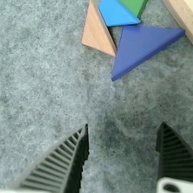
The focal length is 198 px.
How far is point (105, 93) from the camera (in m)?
0.141
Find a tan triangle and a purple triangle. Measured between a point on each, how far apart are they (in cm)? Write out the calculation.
Tan triangle: pixel (97, 32), depth ≈ 14.6 cm
Purple triangle: pixel (142, 43), depth ≈ 14.0 cm
Offset across the image ≈ 3.4 cm
Depth offset = 14.6 − 14.0 = 0.6 cm
Distance = √(offset across the image² + depth offset²) = √(3.4² + 0.6²) = 3.5 cm
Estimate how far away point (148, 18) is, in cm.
14.8
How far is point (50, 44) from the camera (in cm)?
16.3
